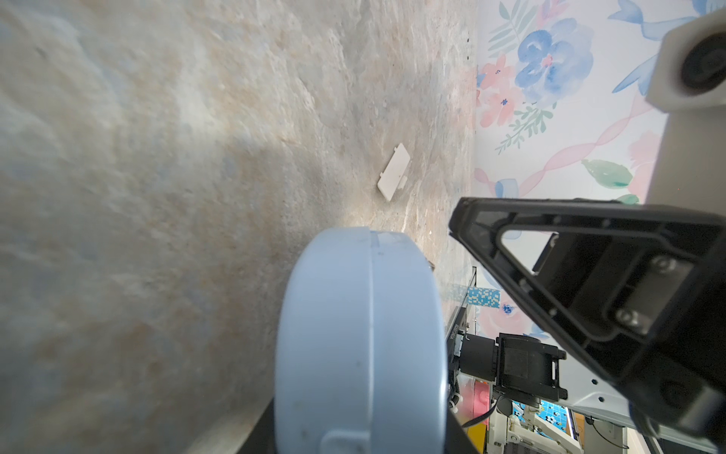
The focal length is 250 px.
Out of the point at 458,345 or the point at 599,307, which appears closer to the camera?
the point at 599,307

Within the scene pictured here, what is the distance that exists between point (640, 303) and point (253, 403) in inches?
5.44

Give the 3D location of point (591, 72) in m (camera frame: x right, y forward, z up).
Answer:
(0.482, 0.522, 0.308)

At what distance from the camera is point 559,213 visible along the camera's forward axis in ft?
0.318

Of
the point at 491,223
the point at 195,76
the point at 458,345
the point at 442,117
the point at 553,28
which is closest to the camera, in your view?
the point at 195,76

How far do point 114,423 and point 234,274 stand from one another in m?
0.047

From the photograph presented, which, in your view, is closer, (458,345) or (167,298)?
(167,298)

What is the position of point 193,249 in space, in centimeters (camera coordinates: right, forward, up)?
(-5.4, 8.3, -0.6)

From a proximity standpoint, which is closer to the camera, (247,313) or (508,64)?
(247,313)

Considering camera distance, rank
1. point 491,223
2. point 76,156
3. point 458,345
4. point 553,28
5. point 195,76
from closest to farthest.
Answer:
point 76,156 < point 195,76 < point 491,223 < point 458,345 < point 553,28

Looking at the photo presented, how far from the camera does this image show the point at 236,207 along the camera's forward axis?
95 millimetres

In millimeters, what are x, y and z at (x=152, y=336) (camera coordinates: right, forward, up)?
(-60, 74, -29)

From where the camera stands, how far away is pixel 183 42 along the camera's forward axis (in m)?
0.078

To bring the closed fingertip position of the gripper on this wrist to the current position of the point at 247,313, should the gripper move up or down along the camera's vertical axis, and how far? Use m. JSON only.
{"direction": "up", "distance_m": 0.020}

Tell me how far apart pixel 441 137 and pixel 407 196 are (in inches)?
5.81

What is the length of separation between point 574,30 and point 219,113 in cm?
75.0

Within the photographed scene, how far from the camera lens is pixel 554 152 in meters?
0.576

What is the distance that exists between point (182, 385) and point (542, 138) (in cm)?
73.7

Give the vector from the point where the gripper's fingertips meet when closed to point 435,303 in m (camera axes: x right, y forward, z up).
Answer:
(0.019, -0.032, 0.034)

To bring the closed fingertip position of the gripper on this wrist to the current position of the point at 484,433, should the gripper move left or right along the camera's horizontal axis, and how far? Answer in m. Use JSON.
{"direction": "right", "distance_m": 0.031}

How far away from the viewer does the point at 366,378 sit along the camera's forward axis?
0.061 metres

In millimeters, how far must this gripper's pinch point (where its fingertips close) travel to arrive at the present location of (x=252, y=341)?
44

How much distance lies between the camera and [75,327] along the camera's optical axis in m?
0.061

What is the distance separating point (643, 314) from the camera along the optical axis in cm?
9.2

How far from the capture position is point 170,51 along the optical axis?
7.5 cm

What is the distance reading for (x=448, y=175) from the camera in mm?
383
